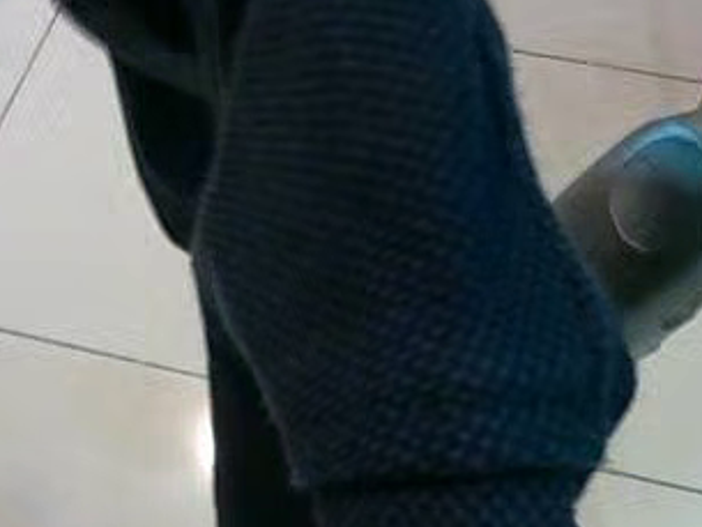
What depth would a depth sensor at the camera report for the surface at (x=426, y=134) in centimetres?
7 centimetres
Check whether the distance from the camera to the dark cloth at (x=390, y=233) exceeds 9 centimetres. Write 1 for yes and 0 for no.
0
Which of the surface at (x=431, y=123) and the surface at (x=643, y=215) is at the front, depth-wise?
the surface at (x=431, y=123)
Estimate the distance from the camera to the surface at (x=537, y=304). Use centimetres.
6 centimetres
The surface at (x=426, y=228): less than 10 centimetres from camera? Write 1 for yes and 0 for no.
1
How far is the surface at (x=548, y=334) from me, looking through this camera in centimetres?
6 centimetres
